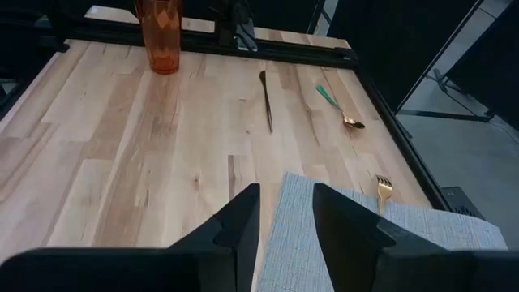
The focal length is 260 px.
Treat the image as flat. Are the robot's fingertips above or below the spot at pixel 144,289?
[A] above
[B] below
A

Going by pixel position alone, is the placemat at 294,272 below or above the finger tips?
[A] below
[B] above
A

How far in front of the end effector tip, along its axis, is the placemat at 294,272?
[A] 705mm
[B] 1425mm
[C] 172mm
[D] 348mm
C

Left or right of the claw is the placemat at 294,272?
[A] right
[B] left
A

